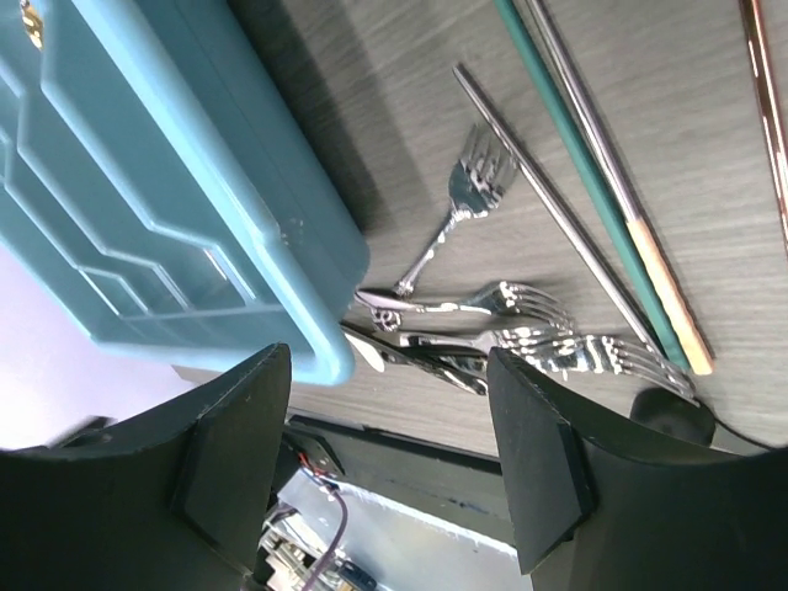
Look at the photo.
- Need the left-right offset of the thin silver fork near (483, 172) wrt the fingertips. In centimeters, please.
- right by 4.2 cm
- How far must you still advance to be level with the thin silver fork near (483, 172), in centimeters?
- ~10.2 cm
